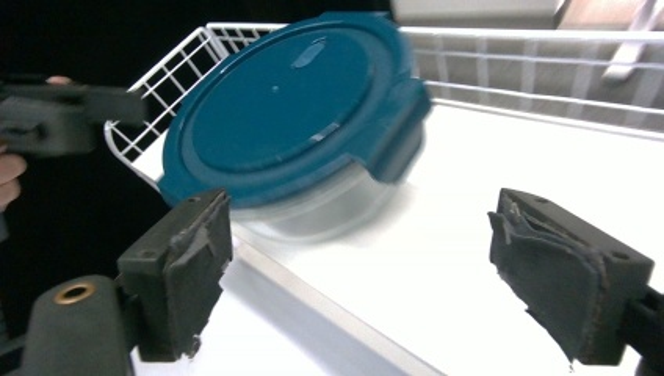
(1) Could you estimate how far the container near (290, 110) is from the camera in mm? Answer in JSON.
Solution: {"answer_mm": 173}
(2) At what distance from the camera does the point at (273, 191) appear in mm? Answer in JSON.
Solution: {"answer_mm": 145}
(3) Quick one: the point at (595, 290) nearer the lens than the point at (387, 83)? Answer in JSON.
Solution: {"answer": true}
